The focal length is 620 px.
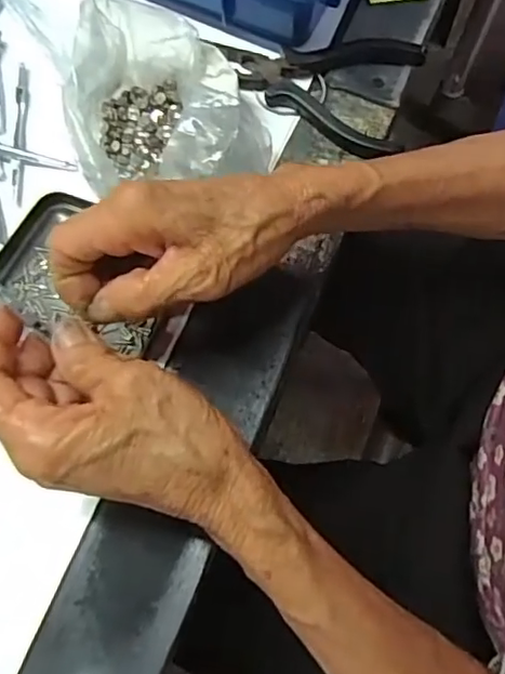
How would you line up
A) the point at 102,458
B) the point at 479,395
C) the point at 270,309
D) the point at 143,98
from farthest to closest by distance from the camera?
the point at 479,395 → the point at 143,98 → the point at 270,309 → the point at 102,458

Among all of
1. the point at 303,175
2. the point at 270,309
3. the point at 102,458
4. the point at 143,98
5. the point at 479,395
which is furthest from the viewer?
the point at 479,395

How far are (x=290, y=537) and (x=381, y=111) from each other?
27.3cm

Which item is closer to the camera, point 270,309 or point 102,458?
point 102,458

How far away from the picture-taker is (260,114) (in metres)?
0.388

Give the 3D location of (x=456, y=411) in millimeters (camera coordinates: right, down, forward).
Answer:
(153, 52, 463)

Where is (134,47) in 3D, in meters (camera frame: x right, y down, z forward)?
(-0.072, -0.181, 0.374)

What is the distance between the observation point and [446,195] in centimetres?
30.1

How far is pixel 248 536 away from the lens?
242 mm

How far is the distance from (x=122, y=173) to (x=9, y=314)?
0.459 ft

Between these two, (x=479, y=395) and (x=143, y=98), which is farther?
(x=479, y=395)

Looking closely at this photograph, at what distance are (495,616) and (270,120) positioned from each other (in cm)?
31.2

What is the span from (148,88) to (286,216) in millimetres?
184

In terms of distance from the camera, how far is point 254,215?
0.258 meters

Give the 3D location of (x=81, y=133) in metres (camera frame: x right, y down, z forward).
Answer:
(-0.087, -0.107, 0.321)

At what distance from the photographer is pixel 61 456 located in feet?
0.760

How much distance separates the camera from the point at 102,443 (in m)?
0.235

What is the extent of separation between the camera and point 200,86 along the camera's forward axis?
0.368 metres

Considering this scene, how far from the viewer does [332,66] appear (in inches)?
15.31

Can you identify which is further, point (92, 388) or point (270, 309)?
point (270, 309)

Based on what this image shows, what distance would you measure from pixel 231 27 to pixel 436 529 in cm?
36.3

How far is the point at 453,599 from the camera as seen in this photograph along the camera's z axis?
1.279 feet

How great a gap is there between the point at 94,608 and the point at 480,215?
0.862 feet
